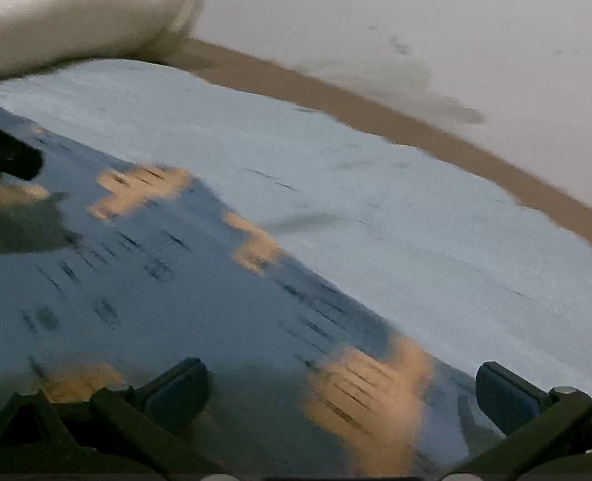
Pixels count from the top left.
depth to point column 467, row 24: 44.8 inches
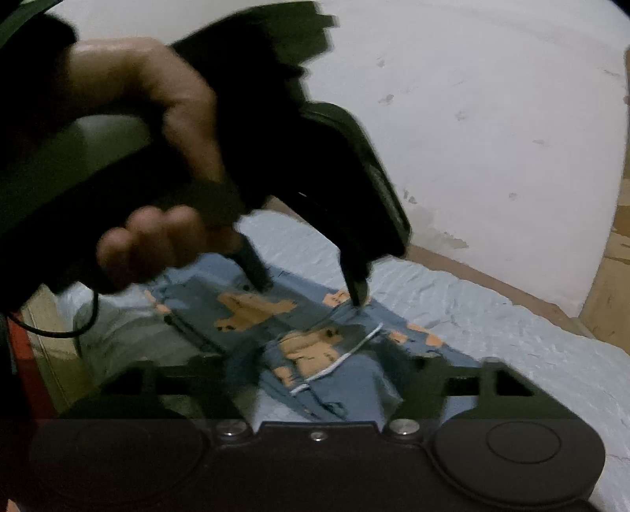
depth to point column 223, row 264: 11.7 inches
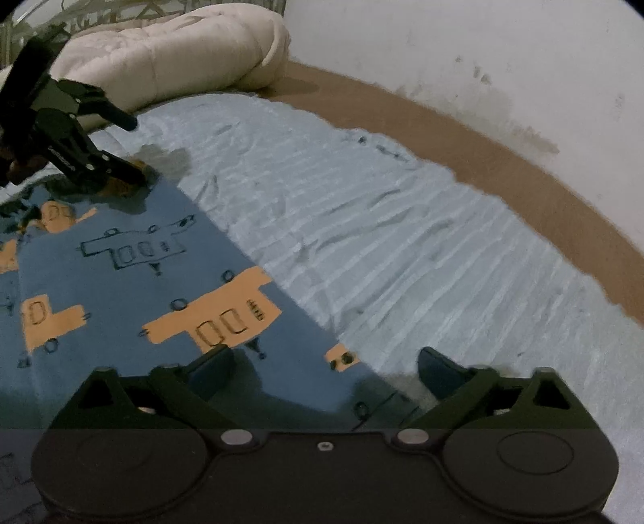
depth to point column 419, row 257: 9.5 inches
